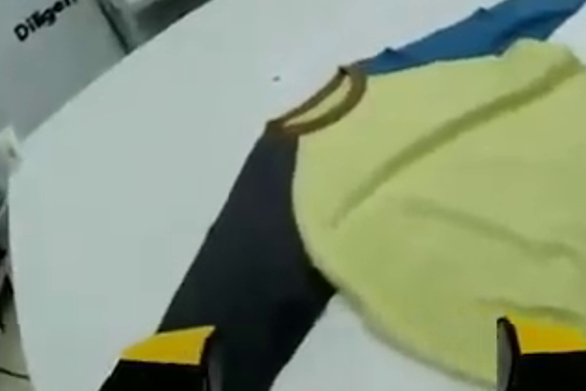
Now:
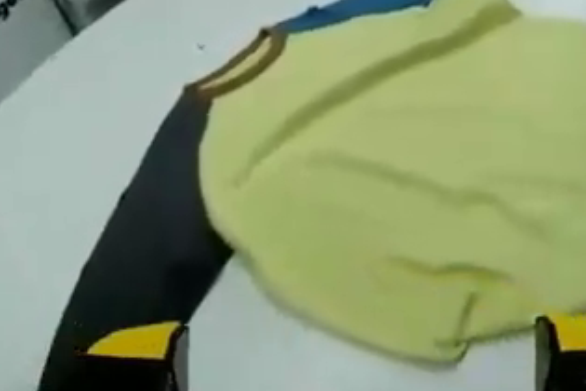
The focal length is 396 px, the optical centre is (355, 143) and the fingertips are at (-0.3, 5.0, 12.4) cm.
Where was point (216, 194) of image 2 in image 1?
[315, 234]
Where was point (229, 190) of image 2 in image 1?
[327, 231]
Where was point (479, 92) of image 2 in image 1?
[553, 147]
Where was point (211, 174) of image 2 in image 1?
[306, 213]
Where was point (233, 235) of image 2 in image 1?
[336, 275]
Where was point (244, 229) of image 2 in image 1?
[345, 270]
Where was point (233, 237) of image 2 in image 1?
[336, 277]
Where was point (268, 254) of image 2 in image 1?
[370, 294]
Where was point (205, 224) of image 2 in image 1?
[305, 262]
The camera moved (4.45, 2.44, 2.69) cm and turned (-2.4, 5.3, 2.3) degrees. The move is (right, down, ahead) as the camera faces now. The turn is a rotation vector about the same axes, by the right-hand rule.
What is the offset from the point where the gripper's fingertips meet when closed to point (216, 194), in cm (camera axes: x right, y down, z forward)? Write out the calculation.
Match in image 1: (315, 234)
Lens distortion: too large to triangulate
Depth: about 27.9 cm
Right of the camera: about -10.3 cm
Down from the camera: about 3.8 cm
From the fingertips = (right, down, depth) - fingertips = (-10.3, 3.8, 27.9) - (-0.3, 5.0, 12.4) = (-10.0, -1.2, 15.5) cm
Between the fingers? no
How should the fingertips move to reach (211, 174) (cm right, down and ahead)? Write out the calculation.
Match in image 1: (306, 213)
Lens distortion: too large to triangulate
Depth: about 29.6 cm
Right of the camera: about -11.3 cm
Down from the camera: about 2.4 cm
From the fingertips = (right, down, depth) - fingertips = (-11.3, 2.4, 29.6) - (-0.3, 5.0, 12.4) = (-11.0, -2.6, 17.2) cm
Between the fingers? no
